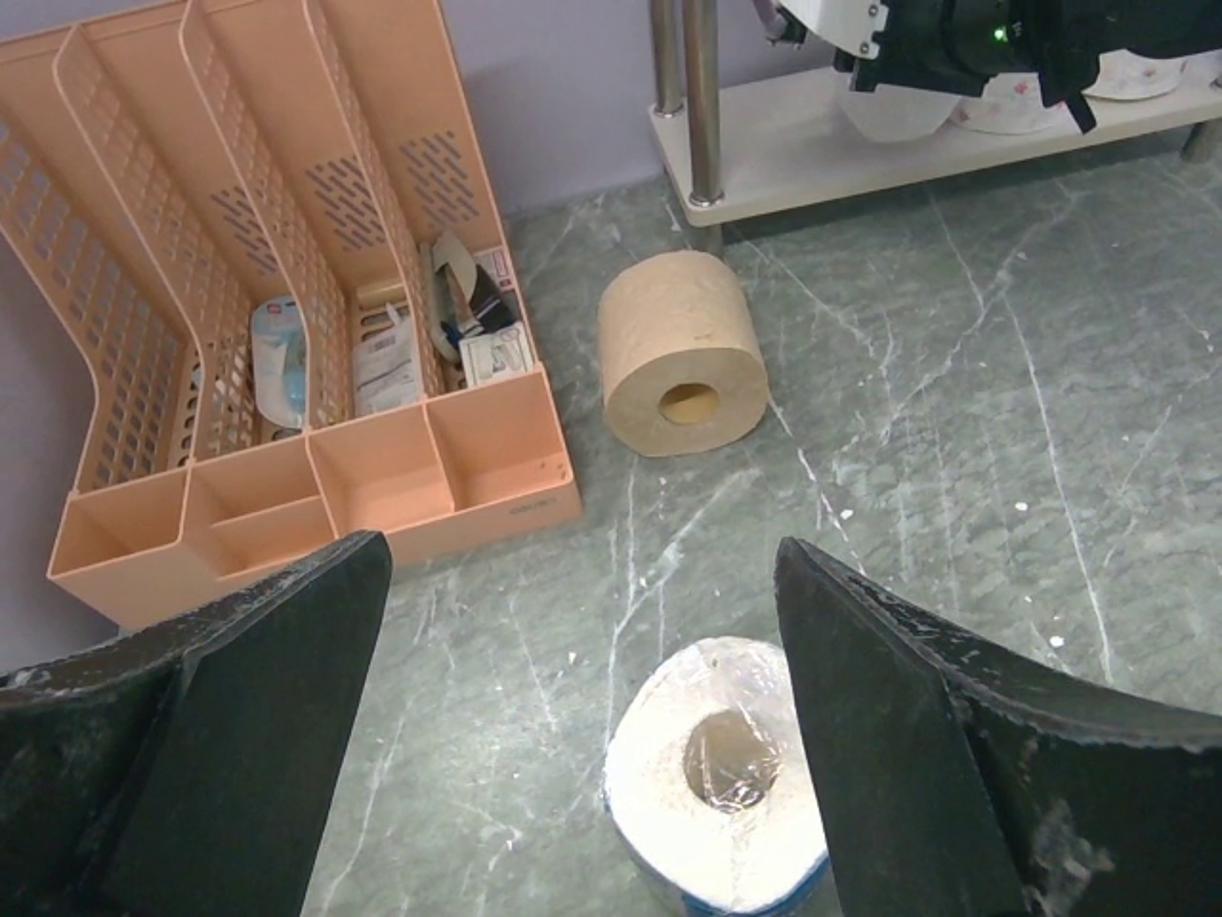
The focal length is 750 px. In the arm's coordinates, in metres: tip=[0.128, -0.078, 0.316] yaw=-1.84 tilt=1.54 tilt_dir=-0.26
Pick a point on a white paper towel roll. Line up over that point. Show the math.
White paper towel roll: at (711, 793)
Where the gripper would land: (678, 812)
Gap right in the picture ≈ 0.013 m
Gap up in the picture ≈ 0.008 m
Picture right, in the arm's axes = (cos(yaw), sin(yaw)) = (cos(-1.84), sin(-1.84)) = (-0.266, -0.964)
Picture up, in the arm's axes = (-sin(yaw), cos(yaw)) = (0.964, -0.266)
Move = gap right * picture right + gap up * picture up = 0.013 * (-0.266, -0.964) + 0.008 * (0.964, -0.266) = (0.004, -0.015) m
Target = tip + move = (0.128, -0.078) + (0.004, -0.015) = (0.132, -0.093) m
Length of the move = sqrt(0.004^2 + (-0.015)^2) = 0.016 m
Already lined up (within 0.02 m)? 0.016 < 0.02, so yes
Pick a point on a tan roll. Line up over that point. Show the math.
Tan roll: at (684, 377)
Where the gripper would land: (678, 812)
Gap right in the picture ≈ 0.013 m
Gap up in the picture ≈ 0.274 m
Picture right, in the arm's axes = (cos(yaw), sin(yaw)) = (cos(-1.84), sin(-1.84)) = (-0.266, -0.964)
Picture up, in the arm's axes = (-sin(yaw), cos(yaw)) = (0.964, -0.266)
Move = gap right * picture right + gap up * picture up = 0.013 * (-0.266, -0.964) + 0.274 * (0.964, -0.266) = (0.261, -0.085) m
Target = tip + move = (0.128, -0.078) + (0.261, -0.085) = (0.389, -0.163) m
Length of the move = sqrt(0.261^2 + (-0.085)^2) = 0.274 m
Already lined up (within 0.02 m)? 0.274 >= 0.02, so no
